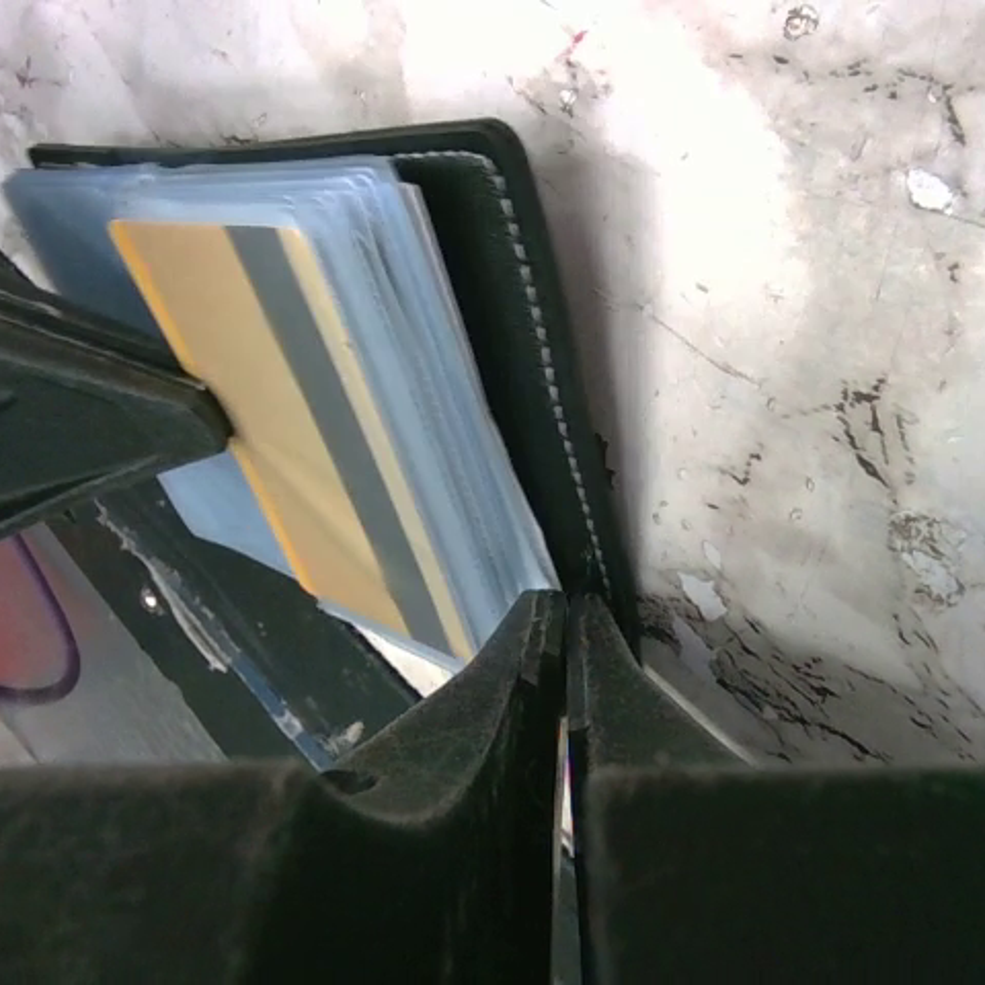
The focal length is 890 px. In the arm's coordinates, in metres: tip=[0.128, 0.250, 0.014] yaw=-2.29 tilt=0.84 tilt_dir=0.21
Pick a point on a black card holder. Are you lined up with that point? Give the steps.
Black card holder: pixel (458, 159)
Going straight down, the gripper lands at: (594, 596)
Offset right in the picture ≈ -0.002 m
Offset up in the picture ≈ 0.071 m
Picture right, in the arm's axes = (cos(yaw), sin(yaw)) = (cos(-2.29), sin(-2.29)) = (-0.659, -0.752)
Picture up, in the arm's axes = (-sin(yaw), cos(yaw)) = (0.752, -0.659)
Move = offset right × picture right + offset up × picture up = -0.002 × (-0.659, -0.752) + 0.071 × (0.752, -0.659) = (0.055, -0.045) m
Goal = tip + move = (0.128, 0.250) + (0.055, -0.045) = (0.183, 0.205) m
Length of the move = √(0.055² + (-0.045)²) = 0.071 m
Lined up (within 0.02 m)? 0.071 ≥ 0.02, so no
